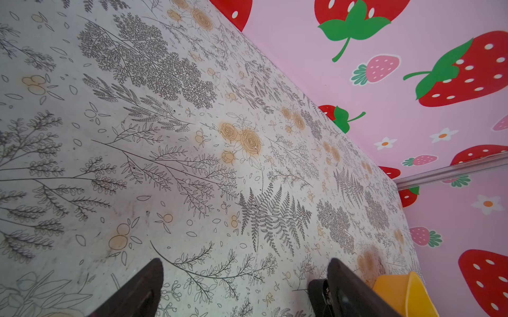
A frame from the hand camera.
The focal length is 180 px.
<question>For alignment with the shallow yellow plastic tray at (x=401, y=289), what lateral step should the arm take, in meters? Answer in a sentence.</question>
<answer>The lateral move that lines the hand up with the shallow yellow plastic tray at (x=401, y=289) is 0.279 meters right.</answer>
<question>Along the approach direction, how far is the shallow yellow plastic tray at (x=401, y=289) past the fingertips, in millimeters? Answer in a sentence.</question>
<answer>The remaining forward travel before the fingers are even with the shallow yellow plastic tray at (x=401, y=289) is 125 millimeters.</answer>
